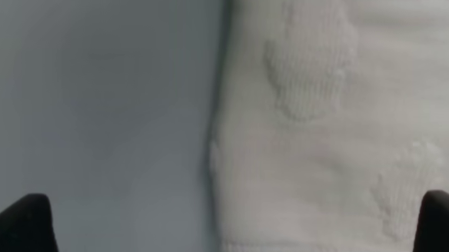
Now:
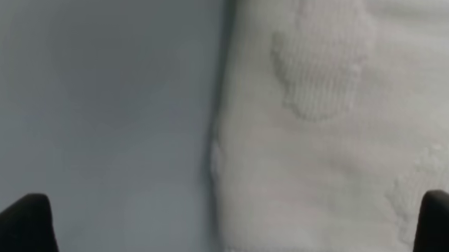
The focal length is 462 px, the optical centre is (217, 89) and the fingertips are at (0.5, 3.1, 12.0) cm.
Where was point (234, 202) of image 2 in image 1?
[230, 198]
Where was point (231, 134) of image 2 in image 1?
[228, 135]
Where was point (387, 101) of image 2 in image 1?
[370, 103]
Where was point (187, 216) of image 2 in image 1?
[188, 212]
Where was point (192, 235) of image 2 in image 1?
[192, 231]
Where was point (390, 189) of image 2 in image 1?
[373, 184]
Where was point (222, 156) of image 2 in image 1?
[220, 155]
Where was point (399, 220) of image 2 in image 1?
[382, 214]
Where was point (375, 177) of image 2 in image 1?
[360, 173]
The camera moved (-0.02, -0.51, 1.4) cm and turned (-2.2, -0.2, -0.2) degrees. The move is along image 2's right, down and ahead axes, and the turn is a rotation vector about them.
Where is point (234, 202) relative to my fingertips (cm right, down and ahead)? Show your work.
Same point in image 1: (230, 198)
Lens distortion: small
Corrected for the turn = (230, 198) rotated by (2.2, 0.2, 0.2) degrees = (231, 179)
Parallax in y = 179 - 202 = -23 px
Pixels from centre = 179 - 89 = 90 px
Depth = (focal length · move down - pixels from centre · move ahead) / parallax = (462 · (-0.51) - 90 · 1.4) / (-23) = (-235.62 - 126) / (-23) = -361.62 / (-23) = 15.7 cm
Right of the camera = (x - centre x) · depth / focal length = (234 - 217) · 15.7 / 462 = 0.6 cm
Down from the camera = (y - centre y) · depth / focal length = (202 - 89) · 15.7 / 462 = 3.8 cm
From the fingertips = (right, down, depth) - fingertips = (0.6, 3.8, 15.7) - (0.5, 3.1, 12.0) = (0.1, 0.7, 3.7) cm
Between the fingers? no
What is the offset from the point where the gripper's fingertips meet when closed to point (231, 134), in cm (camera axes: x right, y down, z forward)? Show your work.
Same point in image 1: (228, 135)
Lens distortion: small
Corrected for the turn = (228, 135) rotated by (2.2, 0.2, 0.2) degrees = (229, 117)
Parallax in y = 117 - 134 = -17 px
Pixels from centre = 117 - 89 = 28 px
Depth = (focal length · move down - pixels from centre · move ahead) / parallax = (462 · (-0.51) - 28 · 1.4) / (-17) = (-235.62 - 39.2) / (-17) = -274.82 / (-17) = 16.2 cm
Right of the camera = (x - centre x) · depth / focal length = (231 - 217) · 16.2 / 462 = 0.5 cm
Down from the camera = (y - centre y) · depth / focal length = (134 - 89) · 16.2 / 462 = 1.6 cm
From the fingertips = (right, down, depth) - fingertips = (0.5, 1.6, 16.2) - (0.5, 3.1, 12.0) = (0.0, -1.5, 4.2) cm
Between the fingers? no
